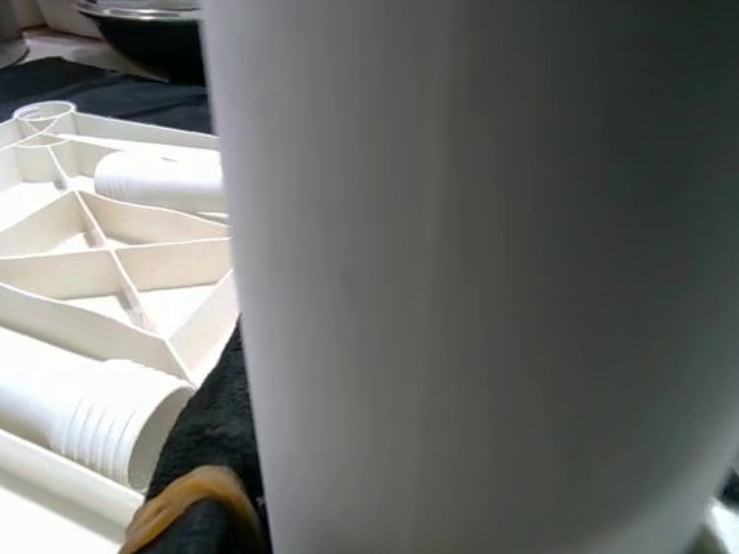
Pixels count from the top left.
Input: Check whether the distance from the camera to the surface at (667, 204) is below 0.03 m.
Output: no
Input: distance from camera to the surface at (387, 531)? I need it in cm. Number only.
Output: 6.5
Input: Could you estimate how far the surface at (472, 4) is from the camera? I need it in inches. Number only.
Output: 1.5
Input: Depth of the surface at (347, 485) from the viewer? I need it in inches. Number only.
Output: 2.5
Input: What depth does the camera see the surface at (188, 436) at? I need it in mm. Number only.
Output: 67
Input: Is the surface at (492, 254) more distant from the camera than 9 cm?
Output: no
